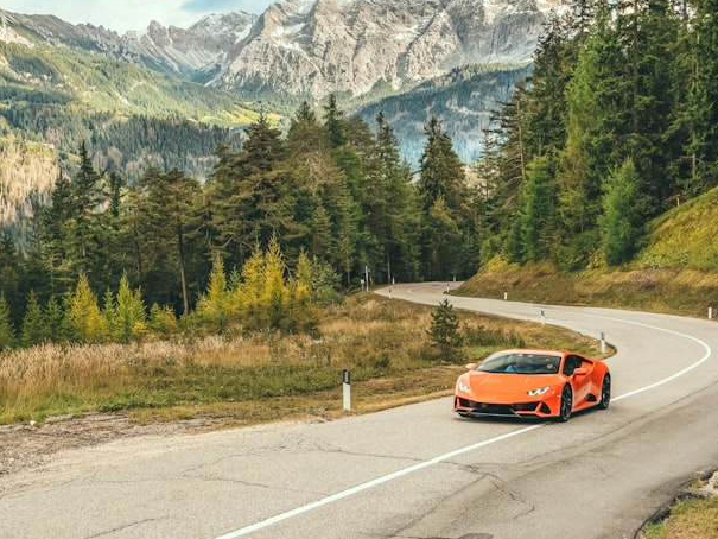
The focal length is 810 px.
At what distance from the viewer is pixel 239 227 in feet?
212

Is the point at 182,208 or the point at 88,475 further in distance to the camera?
the point at 182,208

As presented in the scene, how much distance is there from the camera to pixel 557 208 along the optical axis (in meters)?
67.7

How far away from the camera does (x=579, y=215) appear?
212 feet

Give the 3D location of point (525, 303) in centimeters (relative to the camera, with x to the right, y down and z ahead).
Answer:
(1256, 256, 6326)

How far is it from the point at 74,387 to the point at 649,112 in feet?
179

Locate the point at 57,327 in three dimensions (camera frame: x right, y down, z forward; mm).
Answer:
(-20187, 3877, 52725)

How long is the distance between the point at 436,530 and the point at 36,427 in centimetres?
964

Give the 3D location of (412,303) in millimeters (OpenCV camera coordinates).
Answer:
(3878, 2500, 60730)

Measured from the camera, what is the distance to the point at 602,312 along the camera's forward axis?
2014 inches

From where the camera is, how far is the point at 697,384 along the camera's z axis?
22.2 metres

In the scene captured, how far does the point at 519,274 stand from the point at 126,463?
64.3m

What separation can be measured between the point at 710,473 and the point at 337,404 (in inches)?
359

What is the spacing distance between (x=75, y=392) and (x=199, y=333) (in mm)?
20062

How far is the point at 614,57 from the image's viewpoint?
63134 millimetres

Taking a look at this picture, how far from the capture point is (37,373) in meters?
19.7

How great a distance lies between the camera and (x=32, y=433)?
47.0ft

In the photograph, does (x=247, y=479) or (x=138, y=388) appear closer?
(x=247, y=479)

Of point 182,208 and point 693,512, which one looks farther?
point 182,208

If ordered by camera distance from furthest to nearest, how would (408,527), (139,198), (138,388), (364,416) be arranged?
1. (139,198)
2. (138,388)
3. (364,416)
4. (408,527)

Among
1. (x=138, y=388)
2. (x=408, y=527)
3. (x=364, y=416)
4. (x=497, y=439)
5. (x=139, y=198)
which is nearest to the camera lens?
(x=408, y=527)

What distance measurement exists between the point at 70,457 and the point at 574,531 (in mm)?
7484

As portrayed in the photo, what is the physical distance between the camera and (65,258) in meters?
76.6
